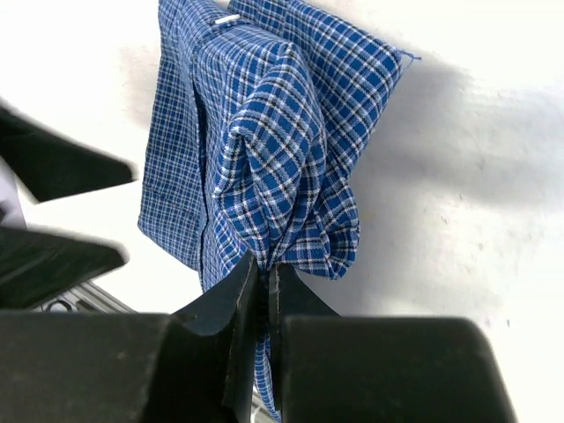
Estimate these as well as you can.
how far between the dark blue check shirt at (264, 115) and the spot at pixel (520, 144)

13.8 cm

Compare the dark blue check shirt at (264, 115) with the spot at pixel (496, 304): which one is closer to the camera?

the dark blue check shirt at (264, 115)

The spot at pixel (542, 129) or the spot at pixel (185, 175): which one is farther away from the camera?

the spot at pixel (185, 175)

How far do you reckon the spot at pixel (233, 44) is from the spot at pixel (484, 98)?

13.2 cm

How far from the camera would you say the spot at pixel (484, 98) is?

17.9 cm

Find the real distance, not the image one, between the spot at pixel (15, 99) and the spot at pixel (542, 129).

66.4 cm

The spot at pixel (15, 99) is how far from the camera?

52.8 cm

